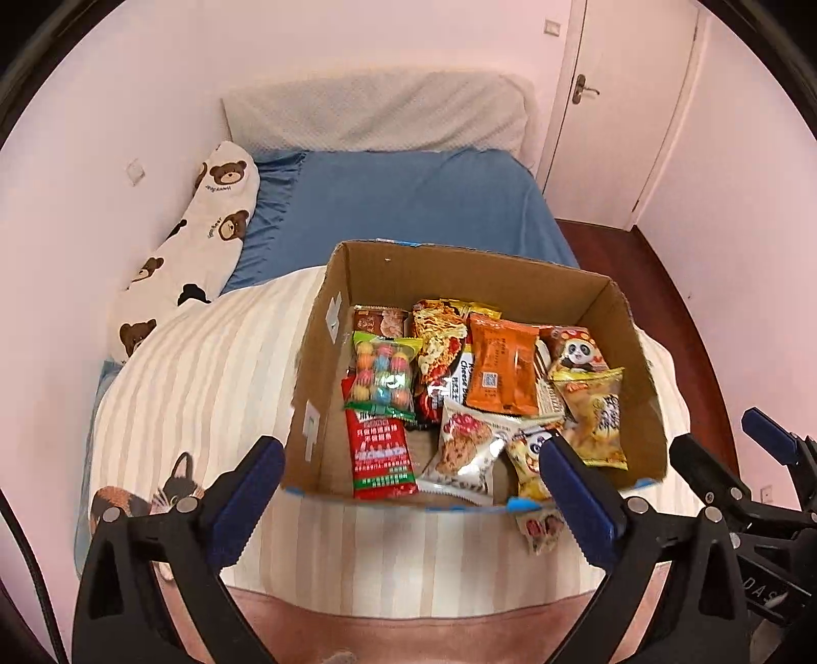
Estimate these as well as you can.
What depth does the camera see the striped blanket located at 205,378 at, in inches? 13.2 in
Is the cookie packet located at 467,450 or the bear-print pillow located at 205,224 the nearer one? the cookie packet
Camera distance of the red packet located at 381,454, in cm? 30.5 cm
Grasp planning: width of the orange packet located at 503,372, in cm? 6.7 cm
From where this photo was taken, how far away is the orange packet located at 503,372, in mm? 317 mm
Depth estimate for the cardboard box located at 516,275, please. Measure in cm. 35.2 cm
